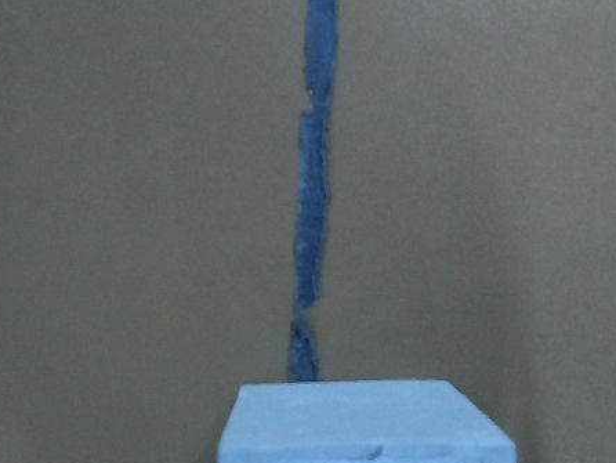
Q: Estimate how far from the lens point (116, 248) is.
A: 18.9 cm
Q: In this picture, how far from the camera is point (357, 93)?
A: 19.0 cm
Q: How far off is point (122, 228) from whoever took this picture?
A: 18.9 cm
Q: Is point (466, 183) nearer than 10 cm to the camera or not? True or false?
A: false
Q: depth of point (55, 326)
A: 18.9 cm
